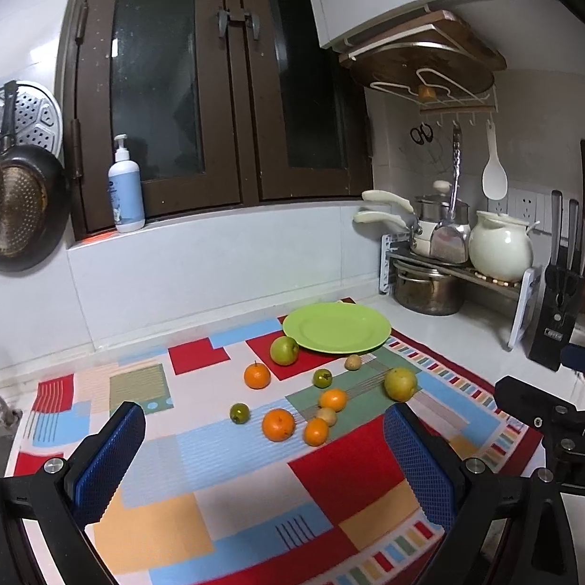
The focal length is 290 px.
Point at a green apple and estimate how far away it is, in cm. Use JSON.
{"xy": [284, 349], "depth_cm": 47.7}
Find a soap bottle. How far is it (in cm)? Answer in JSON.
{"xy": [124, 173], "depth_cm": 42.2}
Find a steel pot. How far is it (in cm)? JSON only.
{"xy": [421, 289], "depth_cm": 60.8}
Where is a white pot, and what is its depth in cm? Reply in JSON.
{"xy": [500, 242], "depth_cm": 40.6}
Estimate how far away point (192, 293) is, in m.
0.564
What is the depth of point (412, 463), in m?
0.080
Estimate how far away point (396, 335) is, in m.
0.552
